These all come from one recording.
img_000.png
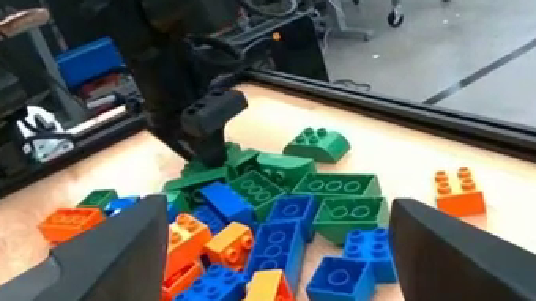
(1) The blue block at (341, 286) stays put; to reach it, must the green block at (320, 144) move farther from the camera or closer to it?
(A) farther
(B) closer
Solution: (B) closer
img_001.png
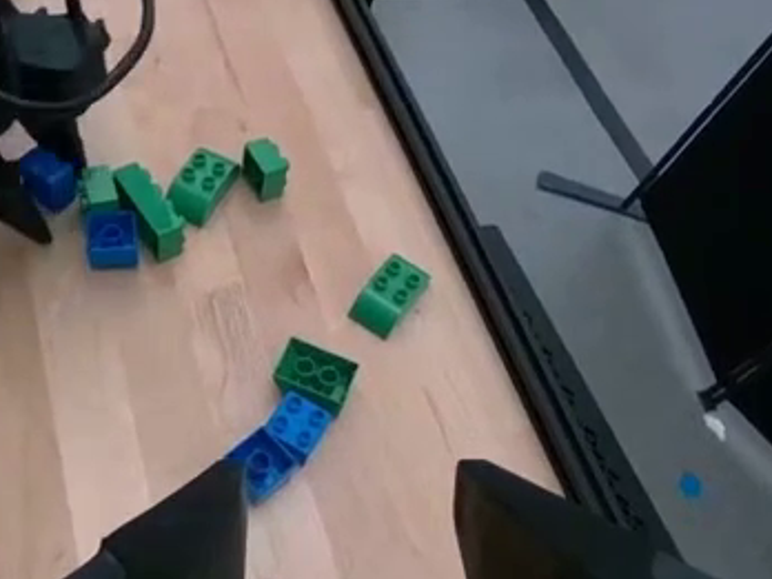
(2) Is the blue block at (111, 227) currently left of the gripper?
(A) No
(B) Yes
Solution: (B) Yes
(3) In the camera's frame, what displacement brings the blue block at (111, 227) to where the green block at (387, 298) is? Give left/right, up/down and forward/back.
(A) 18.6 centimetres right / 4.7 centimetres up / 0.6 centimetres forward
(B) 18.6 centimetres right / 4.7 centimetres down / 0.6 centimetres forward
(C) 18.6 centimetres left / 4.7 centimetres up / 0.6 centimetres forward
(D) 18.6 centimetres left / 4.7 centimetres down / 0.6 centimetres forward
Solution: (B) 18.6 centimetres right / 4.7 centimetres down / 0.6 centimetres forward
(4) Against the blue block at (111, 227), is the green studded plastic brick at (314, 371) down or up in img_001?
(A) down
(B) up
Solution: (A) down
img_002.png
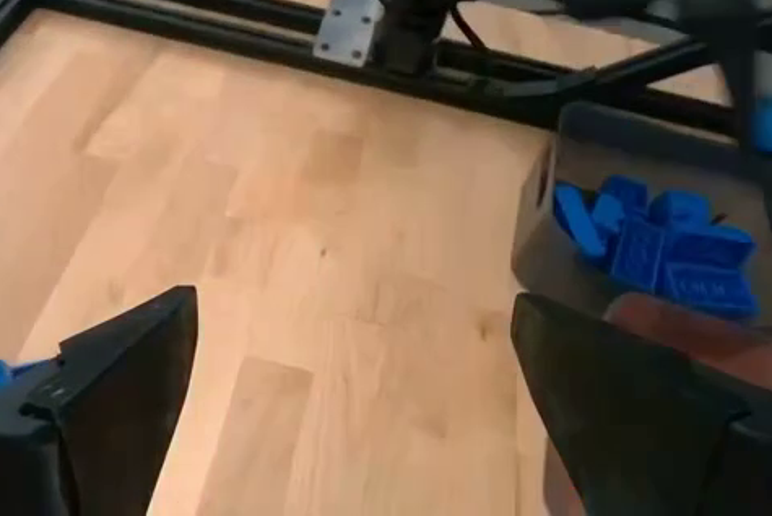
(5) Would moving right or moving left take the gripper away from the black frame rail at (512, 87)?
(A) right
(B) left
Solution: (B) left
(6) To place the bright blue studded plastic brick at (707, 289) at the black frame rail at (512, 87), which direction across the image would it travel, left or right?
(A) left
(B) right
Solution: (A) left
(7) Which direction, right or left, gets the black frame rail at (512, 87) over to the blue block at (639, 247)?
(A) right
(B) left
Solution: (A) right
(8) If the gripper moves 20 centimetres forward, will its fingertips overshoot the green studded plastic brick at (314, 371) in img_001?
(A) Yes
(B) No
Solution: (B) No
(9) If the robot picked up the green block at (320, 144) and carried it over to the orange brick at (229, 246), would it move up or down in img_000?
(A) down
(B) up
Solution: (A) down
